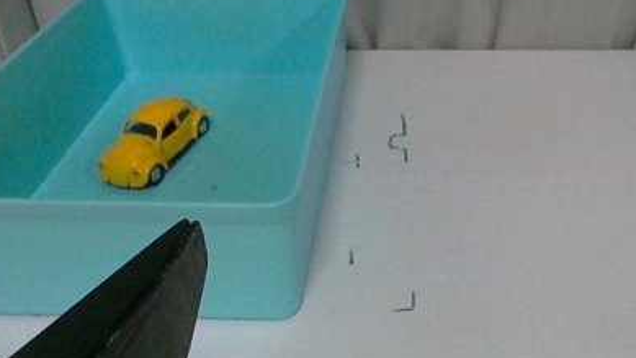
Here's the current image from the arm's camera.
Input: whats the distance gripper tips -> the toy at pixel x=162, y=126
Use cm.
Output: About 44.0 centimetres.
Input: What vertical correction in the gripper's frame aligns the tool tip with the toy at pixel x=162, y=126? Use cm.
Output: Down: 20.6 centimetres.
